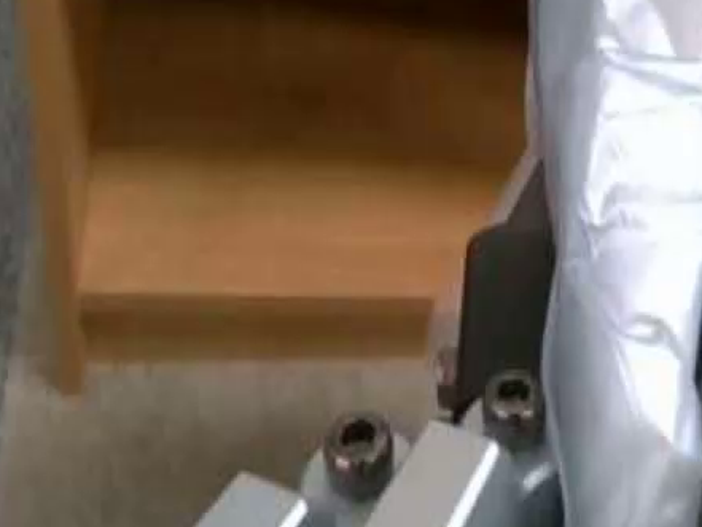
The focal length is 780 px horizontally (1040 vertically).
Quick one: depth of the spot at pixel (285, 88)?
a. 33 inches
b. 21 inches
-> b
The spot at pixel (210, 365) to the spot at pixel (94, 210), how far?
a. 4 inches
b. 2 inches
c. 3 inches
-> a
Estimate the camera's range to the spot at pixel (188, 31).
a. 36 inches
b. 22 inches
-> b
Is the spot at pixel (94, 210) set back farther from the camera than the spot at pixel (436, 13)?
a. No
b. Yes
-> a
